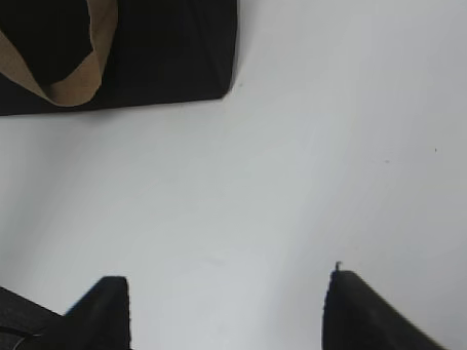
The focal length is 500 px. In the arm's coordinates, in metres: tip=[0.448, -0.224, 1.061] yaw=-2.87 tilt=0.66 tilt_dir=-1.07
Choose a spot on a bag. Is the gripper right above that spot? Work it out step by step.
Bag: at (5, 50)
Where the gripper would land: (281, 318)
Offset right in the image ≈ -0.195 m
Offset up in the image ≈ 0.198 m
Image right, in the arm's axes = (cos(yaw), sin(yaw)) = (cos(-2.87), sin(-2.87)) = (-0.963, -0.268)
Image up, in the arm's axes = (-sin(yaw), cos(yaw)) = (0.268, -0.963)
Move = offset right · image right + offset up · image up = -0.195 · (-0.963, -0.268) + 0.198 · (0.268, -0.963) = (0.241, -0.138) m
Target = tip + move = (0.448, -0.224) + (0.241, -0.138) = (0.689, -0.362) m
Distance to move = √(0.241² + (-0.138)²) = 0.278 m
Lined up (within 0.02 m)? 0.278 ≥ 0.02, so no
